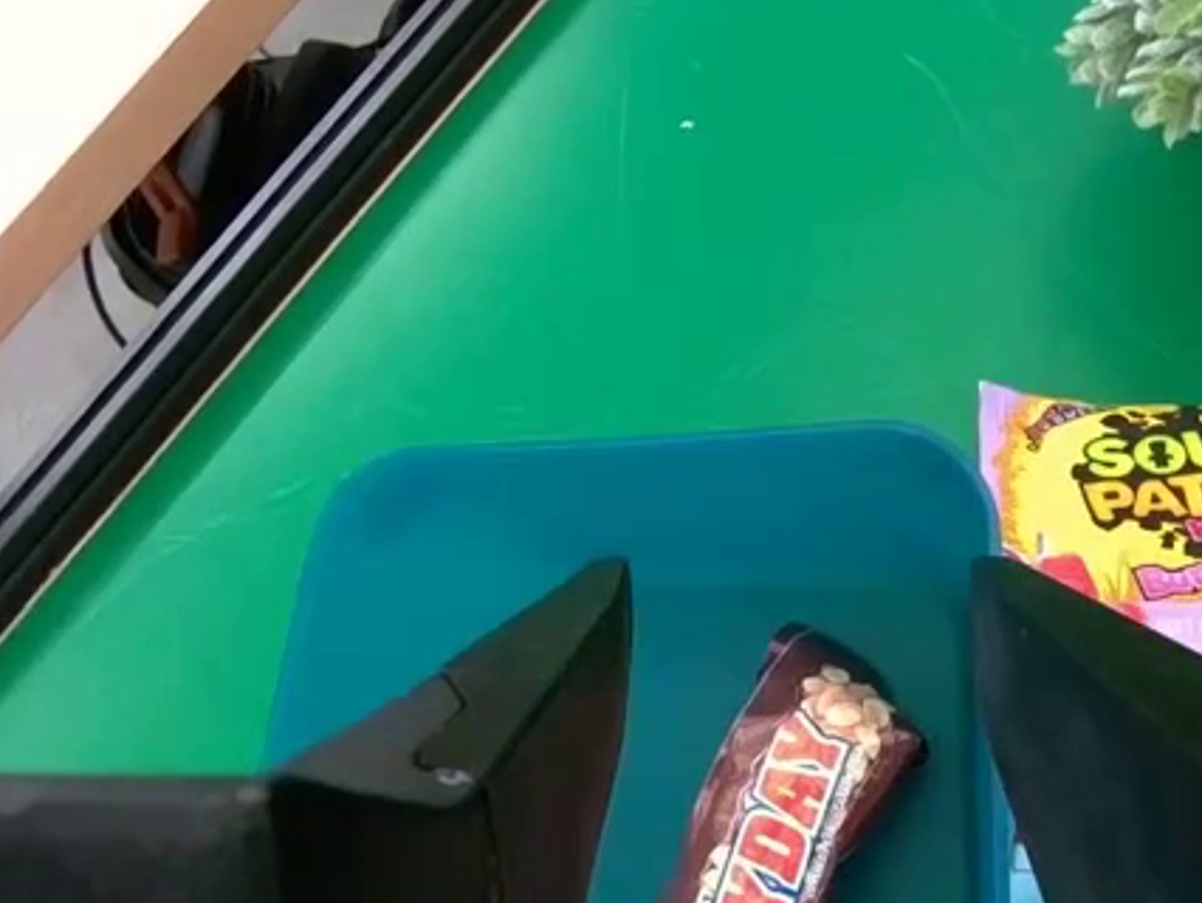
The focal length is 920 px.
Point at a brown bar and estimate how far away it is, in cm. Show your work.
Pixel: (780, 794)
Endpoints: (705, 779), (849, 851)
Size in pixels = √((849 - 705)² + (851 - 779)²) = 161 px
True size ≈ 2.9 cm
Depth = focal length · true size / size in pixels = 920 · 2.9 / 161 = 16.6 cm
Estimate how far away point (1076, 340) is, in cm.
21.0
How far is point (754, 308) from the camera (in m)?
0.241
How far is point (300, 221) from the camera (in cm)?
30.3
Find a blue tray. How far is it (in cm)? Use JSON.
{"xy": [619, 520], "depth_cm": 19.9}
